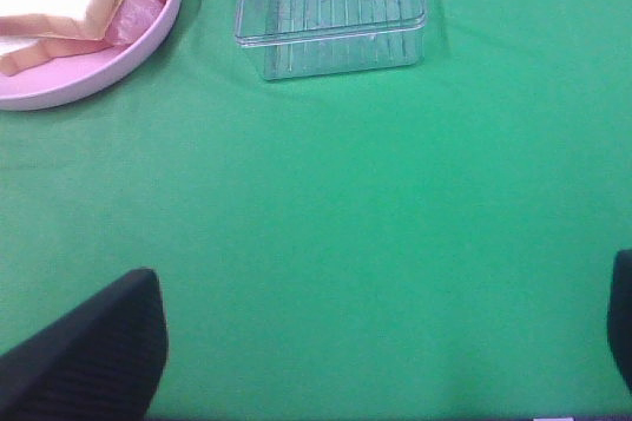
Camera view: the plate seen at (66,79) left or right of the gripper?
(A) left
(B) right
(A) left
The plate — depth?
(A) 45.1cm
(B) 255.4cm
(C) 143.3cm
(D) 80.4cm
(A) 45.1cm
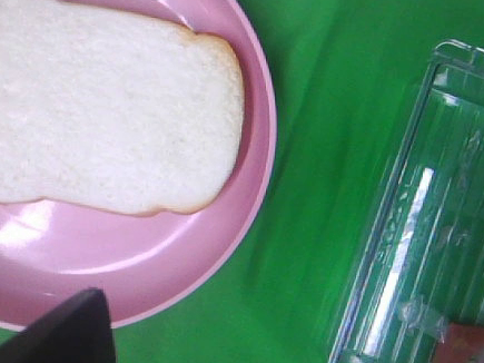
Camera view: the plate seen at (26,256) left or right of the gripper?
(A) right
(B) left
(B) left
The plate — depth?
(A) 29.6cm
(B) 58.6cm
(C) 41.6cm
(A) 29.6cm
